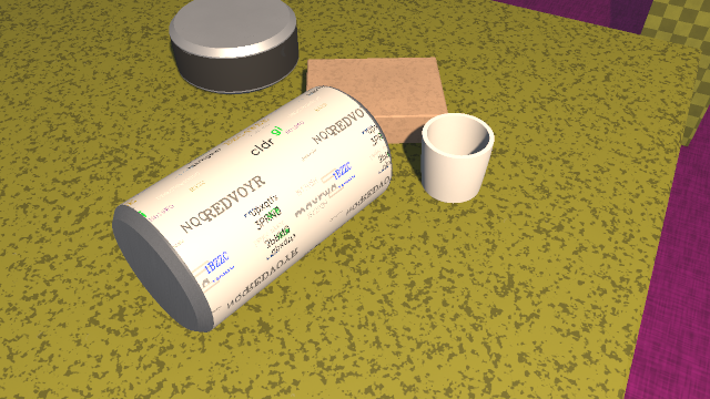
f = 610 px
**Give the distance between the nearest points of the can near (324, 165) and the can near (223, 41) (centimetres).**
7.5

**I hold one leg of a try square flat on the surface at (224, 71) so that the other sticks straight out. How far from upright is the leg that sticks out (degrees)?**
90

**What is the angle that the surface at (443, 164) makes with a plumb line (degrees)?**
2

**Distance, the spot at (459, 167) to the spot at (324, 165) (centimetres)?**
7.9

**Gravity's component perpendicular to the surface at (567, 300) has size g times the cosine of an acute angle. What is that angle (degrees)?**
0

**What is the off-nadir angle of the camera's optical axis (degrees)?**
44

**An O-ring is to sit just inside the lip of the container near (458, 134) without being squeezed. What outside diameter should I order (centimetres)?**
3.3

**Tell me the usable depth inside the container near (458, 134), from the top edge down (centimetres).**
3.0

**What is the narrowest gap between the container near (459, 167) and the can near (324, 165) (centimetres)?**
2.3

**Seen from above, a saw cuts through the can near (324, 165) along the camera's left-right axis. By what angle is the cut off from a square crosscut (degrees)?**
43

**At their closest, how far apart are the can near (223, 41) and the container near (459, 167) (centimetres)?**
12.2

